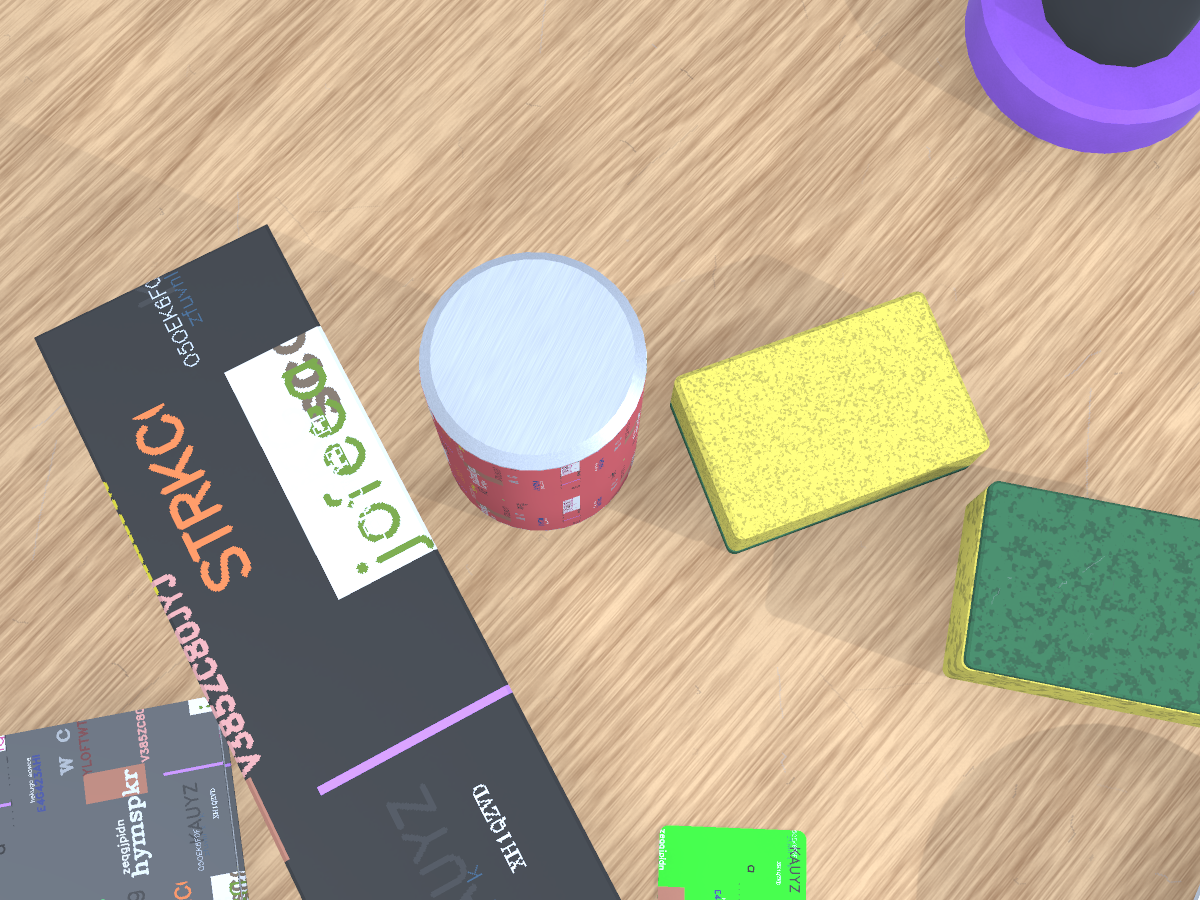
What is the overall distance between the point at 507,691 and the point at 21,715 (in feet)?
1.077

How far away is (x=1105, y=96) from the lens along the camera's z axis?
0.606 meters

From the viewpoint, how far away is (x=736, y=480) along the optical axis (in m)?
0.569

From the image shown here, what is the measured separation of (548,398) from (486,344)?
0.089ft

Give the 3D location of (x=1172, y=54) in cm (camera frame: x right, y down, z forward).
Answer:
(22.5, -15.6, 61.1)

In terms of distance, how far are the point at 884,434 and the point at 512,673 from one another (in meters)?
0.165

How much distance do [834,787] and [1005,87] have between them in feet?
0.936

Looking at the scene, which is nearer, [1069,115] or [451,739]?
[451,739]

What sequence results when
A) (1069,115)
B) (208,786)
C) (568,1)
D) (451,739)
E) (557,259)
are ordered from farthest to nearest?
(568,1), (1069,115), (208,786), (557,259), (451,739)

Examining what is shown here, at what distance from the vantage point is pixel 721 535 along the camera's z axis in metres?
0.596

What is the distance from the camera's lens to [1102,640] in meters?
0.550

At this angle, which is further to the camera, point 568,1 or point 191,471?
point 568,1

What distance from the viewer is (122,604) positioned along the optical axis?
1.933ft

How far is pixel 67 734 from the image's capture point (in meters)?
0.564

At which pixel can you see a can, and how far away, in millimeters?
[535, 387], 497 millimeters

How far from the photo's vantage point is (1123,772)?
22.77 inches

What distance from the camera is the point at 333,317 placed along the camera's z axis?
618 millimetres

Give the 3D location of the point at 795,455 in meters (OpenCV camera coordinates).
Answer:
(0.072, 0.002, 0.571)
